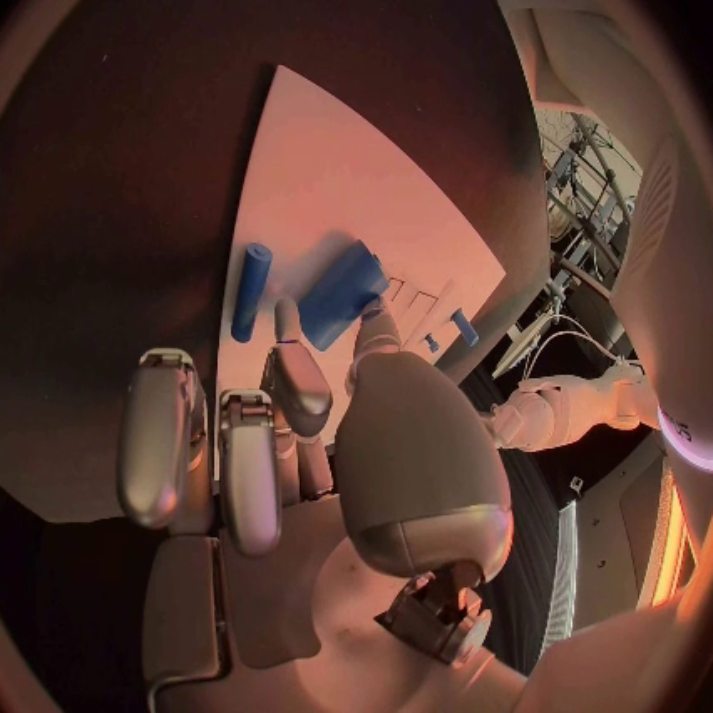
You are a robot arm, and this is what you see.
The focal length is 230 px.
Input: Hey, which is nearer the camera, pixel (231, 340) or pixel (402, 285)?
Output: pixel (231, 340)
Input: Please compute the straight-line distance between pixel (312, 246) and pixel (446, 343). In cm, please. Digits only.
Output: 31.0
Input: Is pixel (446, 343) farther from the camera than pixel (312, 246), or is it the other way around?
Output: pixel (446, 343)
Input: Where along the depth axis is pixel (211, 258), counting from the camera? In cm, please. Digits only.
Output: 10.1
Input: Depth reading at pixel (507, 213)? In cm, please. Digits only.
Output: 22.2
Input: Tell me the distance between the camera and pixel (148, 337). In cm, please. Digits only.
Output: 10.1
